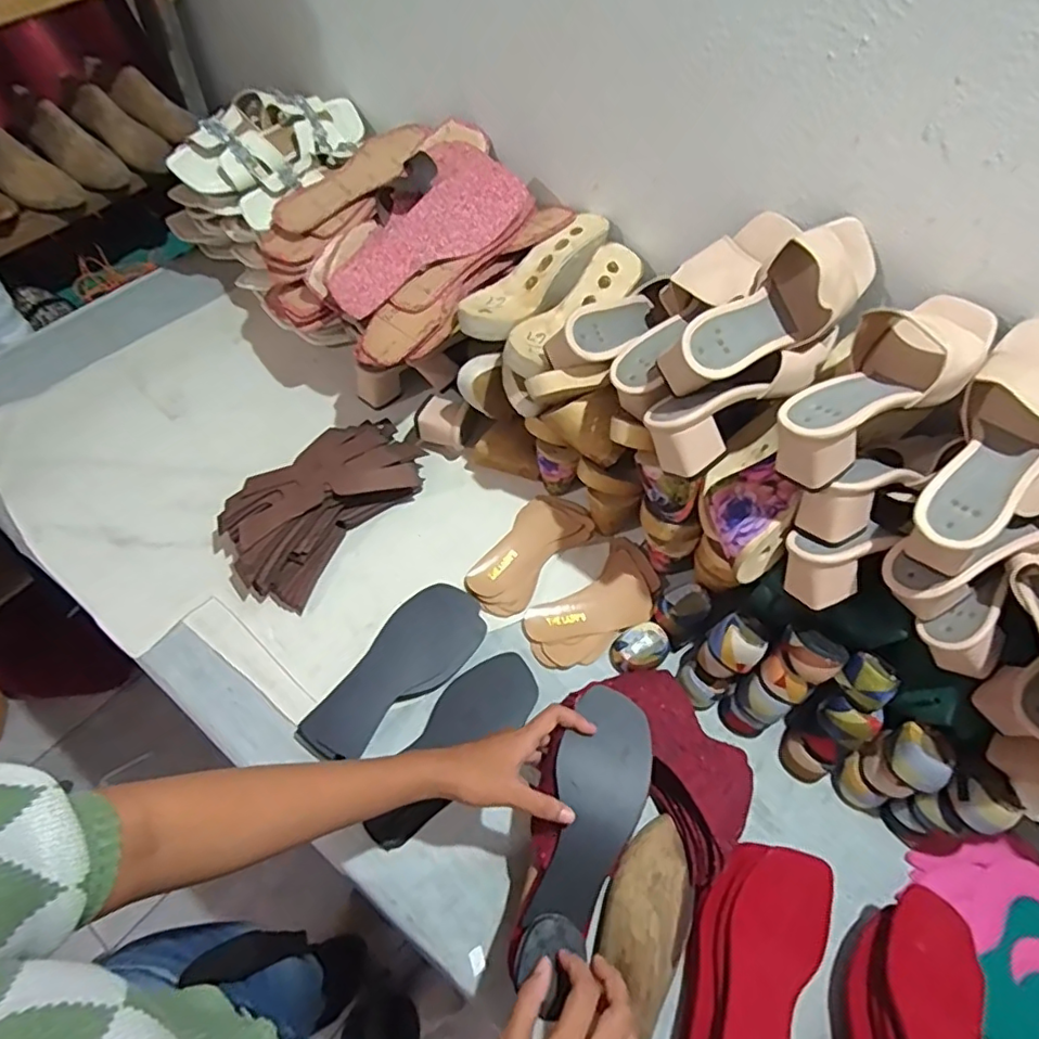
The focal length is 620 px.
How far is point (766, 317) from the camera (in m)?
0.520
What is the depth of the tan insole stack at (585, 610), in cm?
73.6
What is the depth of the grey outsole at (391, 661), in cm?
66.5
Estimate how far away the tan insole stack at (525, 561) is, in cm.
75.8
